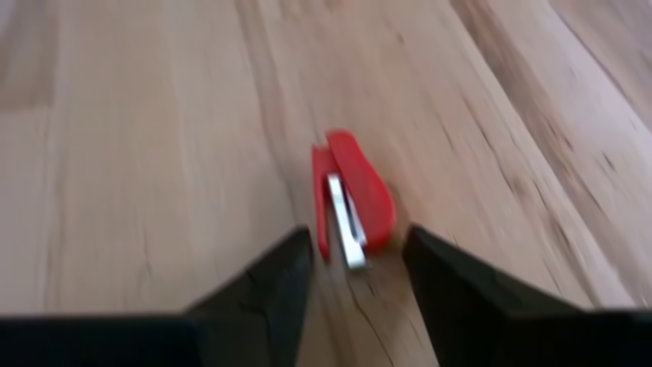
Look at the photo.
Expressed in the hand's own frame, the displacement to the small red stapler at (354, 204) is 4 mm left, 18 mm up and 12 mm back.
